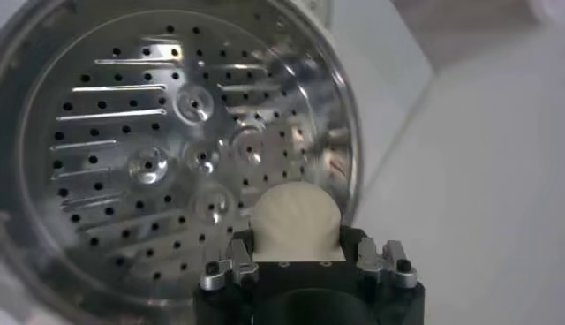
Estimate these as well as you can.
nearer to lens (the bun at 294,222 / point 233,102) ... the bun at 294,222
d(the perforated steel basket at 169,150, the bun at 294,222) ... 6 inches
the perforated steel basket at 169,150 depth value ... 11 inches
